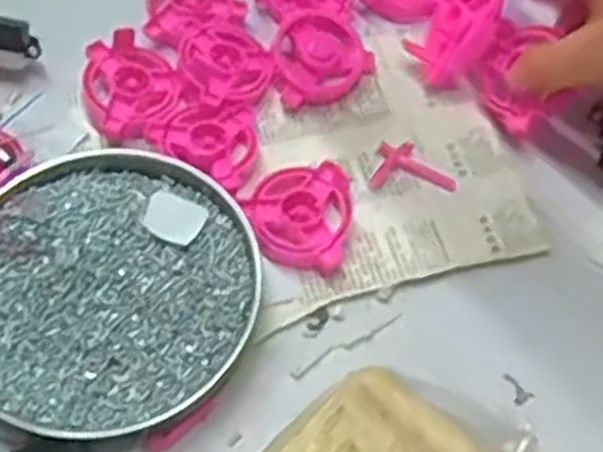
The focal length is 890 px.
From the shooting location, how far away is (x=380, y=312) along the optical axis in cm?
40.1

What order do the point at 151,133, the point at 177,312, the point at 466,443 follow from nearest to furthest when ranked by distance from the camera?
1. the point at 466,443
2. the point at 177,312
3. the point at 151,133

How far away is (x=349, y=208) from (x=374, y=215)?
0.013m

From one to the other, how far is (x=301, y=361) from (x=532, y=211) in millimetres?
132

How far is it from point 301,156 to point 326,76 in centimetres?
4.6

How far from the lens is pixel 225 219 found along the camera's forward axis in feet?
1.319

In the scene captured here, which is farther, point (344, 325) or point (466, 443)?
point (344, 325)

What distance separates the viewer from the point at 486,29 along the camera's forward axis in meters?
0.436

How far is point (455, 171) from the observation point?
0.437 meters

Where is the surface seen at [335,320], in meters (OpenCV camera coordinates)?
(0.015, 0.043, 0.399)

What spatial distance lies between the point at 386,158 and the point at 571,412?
146 mm

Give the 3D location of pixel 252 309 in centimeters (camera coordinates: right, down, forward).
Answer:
(-2.1, 3.6, 38.6)

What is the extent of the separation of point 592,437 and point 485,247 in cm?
9.4

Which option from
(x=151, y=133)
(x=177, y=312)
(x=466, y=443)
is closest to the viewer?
(x=466, y=443)

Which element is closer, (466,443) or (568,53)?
(466,443)

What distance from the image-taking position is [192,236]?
15.51 inches

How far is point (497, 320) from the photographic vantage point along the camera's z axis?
40.2 centimetres

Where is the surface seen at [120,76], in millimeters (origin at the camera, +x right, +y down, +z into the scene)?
(-91, -75, 443)

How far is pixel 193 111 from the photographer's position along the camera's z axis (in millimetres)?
434

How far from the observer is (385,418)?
0.350 metres

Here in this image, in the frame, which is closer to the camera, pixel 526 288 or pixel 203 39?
pixel 526 288

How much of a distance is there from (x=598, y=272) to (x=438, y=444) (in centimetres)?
13.2

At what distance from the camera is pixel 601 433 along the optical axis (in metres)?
0.381
